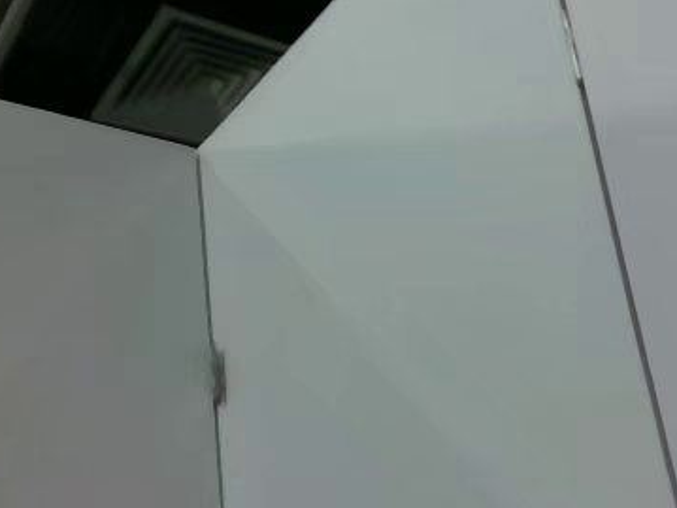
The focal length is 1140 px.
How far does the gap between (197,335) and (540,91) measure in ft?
1.240

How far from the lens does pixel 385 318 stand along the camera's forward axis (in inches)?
28.43

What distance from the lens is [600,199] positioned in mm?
585

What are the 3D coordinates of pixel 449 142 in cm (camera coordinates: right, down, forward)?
(6.8, -6.8, 70.3)

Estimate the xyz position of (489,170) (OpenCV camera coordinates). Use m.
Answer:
(0.087, -0.048, 0.666)

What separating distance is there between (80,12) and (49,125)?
247.9 centimetres

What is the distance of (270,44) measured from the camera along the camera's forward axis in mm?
3435

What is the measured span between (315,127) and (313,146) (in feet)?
0.047

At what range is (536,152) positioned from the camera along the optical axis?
63.4 centimetres

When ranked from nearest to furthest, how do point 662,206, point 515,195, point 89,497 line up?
point 662,206 < point 515,195 < point 89,497

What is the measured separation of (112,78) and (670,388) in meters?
3.118

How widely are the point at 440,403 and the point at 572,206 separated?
0.140m

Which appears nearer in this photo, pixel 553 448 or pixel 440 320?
pixel 553 448

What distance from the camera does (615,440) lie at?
54.2 centimetres

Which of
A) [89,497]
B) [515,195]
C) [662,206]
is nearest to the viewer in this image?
[662,206]

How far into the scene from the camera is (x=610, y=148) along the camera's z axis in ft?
1.928

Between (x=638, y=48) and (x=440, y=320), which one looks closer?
(x=638, y=48)

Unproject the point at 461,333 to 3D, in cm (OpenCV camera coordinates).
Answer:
(7.1, 4.6, 65.7)

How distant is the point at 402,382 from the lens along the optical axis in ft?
2.278

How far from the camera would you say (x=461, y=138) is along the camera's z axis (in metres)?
0.695

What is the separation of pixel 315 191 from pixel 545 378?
28.9cm

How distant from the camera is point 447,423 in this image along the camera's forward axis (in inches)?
25.57
